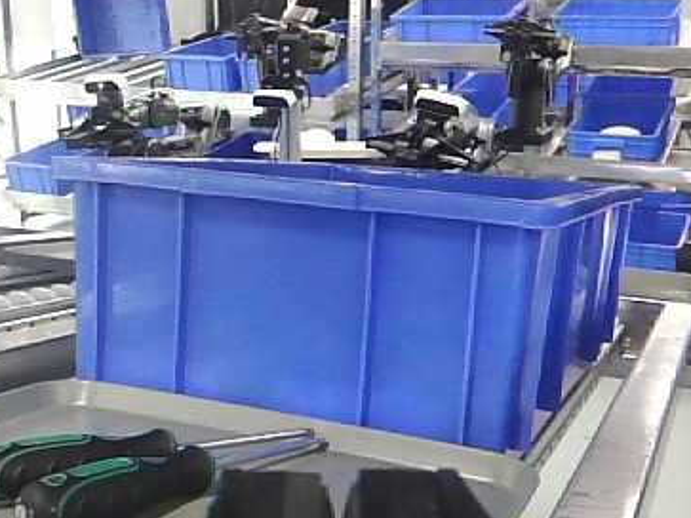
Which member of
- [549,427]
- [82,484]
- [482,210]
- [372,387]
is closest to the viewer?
[82,484]

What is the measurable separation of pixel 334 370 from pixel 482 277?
115mm

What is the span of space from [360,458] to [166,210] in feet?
0.675

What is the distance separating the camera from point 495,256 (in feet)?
1.754

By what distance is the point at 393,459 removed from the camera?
21.98 inches

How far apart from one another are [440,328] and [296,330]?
9.6 centimetres

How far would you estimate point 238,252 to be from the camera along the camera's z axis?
1.978ft

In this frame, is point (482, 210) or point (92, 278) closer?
point (482, 210)

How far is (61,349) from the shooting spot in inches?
30.13

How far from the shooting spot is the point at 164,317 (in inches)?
24.96

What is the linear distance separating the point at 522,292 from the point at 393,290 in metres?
0.077

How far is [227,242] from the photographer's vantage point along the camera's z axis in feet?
1.986

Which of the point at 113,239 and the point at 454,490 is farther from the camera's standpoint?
the point at 113,239

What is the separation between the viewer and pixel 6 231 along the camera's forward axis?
144.5cm

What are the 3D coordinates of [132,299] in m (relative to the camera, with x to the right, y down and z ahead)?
(-0.145, 0.028, 0.642)

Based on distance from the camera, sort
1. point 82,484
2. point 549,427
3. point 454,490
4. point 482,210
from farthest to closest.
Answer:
point 549,427 → point 482,210 → point 82,484 → point 454,490

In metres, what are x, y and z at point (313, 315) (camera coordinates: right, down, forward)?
(-0.020, 0.035, 0.588)

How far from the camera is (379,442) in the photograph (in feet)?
1.857

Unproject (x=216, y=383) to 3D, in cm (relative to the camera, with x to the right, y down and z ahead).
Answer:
(-8.6, 8.3, 62.4)

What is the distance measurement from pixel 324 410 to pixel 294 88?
1.134m

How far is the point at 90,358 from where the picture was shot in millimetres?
662

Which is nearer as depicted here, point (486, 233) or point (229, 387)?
point (486, 233)

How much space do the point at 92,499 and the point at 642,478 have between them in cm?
28.7
